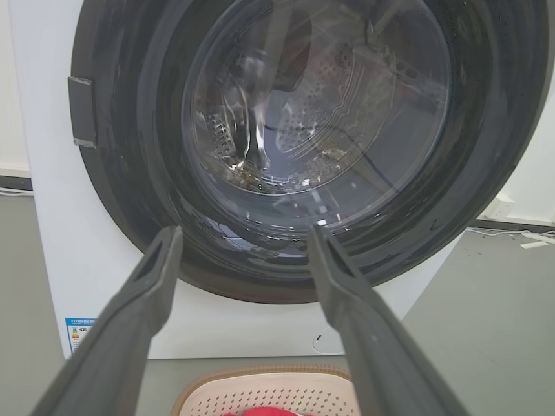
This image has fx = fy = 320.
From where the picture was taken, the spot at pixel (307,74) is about 12.9 inches away.
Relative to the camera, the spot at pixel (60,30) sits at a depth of 9.4 inches.
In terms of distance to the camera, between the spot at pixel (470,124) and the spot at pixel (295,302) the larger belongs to the spot at pixel (295,302).
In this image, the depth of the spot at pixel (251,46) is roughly 11.6 inches.
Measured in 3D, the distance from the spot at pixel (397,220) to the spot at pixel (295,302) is 6.8 inches.
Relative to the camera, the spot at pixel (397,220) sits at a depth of 16.3 inches.
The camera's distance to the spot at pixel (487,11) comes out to 11.3 inches.
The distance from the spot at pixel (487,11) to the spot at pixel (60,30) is 15.2 inches.
